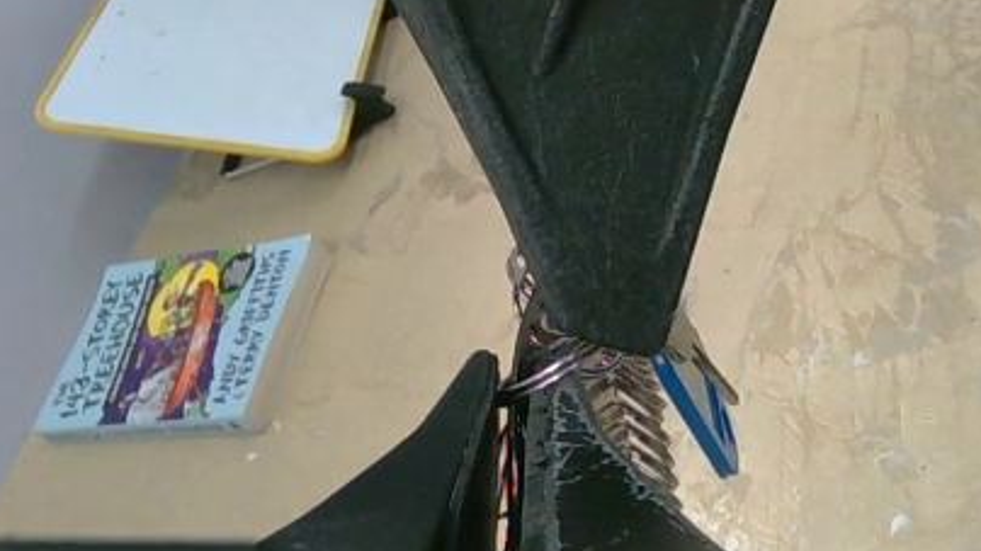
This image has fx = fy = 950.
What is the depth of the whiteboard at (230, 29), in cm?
71.6
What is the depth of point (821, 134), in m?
0.510
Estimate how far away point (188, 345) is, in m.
0.608
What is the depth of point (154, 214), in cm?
77.6
